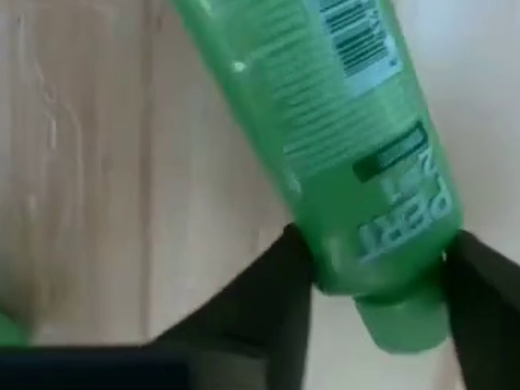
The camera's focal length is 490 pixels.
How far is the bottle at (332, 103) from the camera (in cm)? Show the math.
True size ~ 3.3 cm
Opposite edges: (252, 146), (411, 63)
Size in pixels = sqrt((411 - 252)**2 + (146 - 63)**2) = 179 px
Depth = focal length * true size / size in pixels = 490 * 3.3 / 179 = 9.0 cm
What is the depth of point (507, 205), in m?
0.121
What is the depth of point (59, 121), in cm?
10.8
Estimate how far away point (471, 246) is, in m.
0.094
